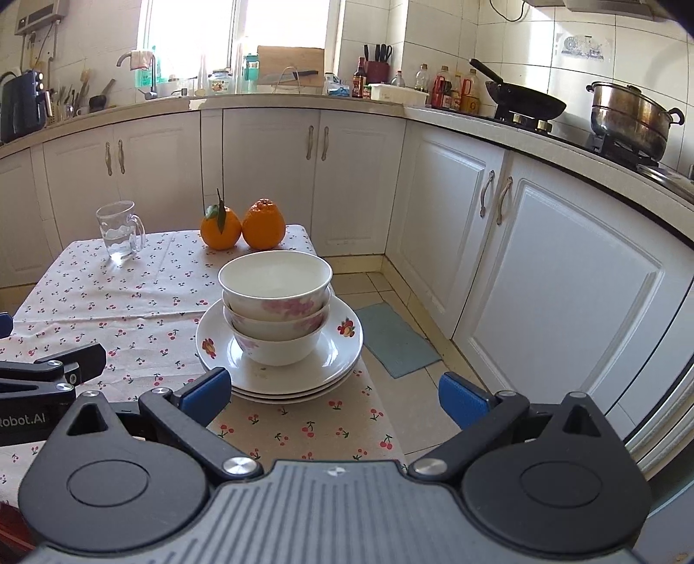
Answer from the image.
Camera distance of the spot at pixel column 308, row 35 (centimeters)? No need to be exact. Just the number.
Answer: 133
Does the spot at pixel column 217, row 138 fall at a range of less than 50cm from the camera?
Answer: nope
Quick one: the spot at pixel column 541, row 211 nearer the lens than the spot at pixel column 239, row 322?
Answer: nope
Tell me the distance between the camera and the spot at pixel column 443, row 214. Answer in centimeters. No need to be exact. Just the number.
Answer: 106
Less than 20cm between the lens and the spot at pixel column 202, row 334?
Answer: nope
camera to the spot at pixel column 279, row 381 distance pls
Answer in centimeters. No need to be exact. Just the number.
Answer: 31
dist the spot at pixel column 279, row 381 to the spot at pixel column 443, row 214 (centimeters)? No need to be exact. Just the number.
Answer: 94
